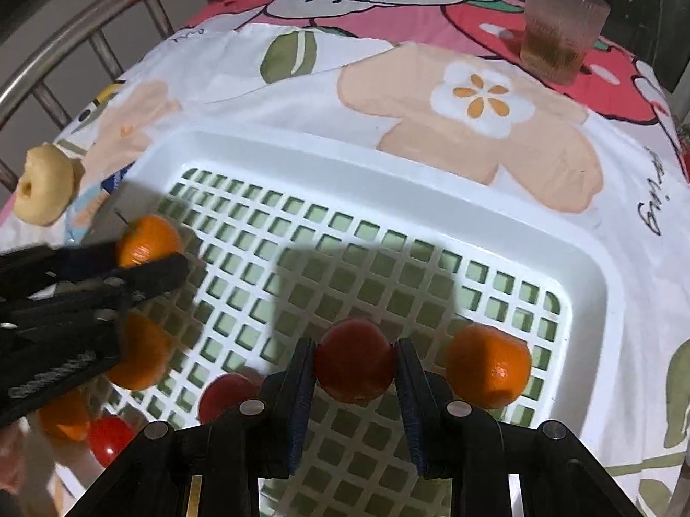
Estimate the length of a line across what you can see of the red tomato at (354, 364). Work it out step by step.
True size ≈ 3.1 cm
Opposite edges: (354, 318), (354, 403)
Size in pixels = 403 − 318 = 85 px
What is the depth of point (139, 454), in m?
0.05
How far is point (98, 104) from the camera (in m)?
0.33
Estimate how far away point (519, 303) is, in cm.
14.9
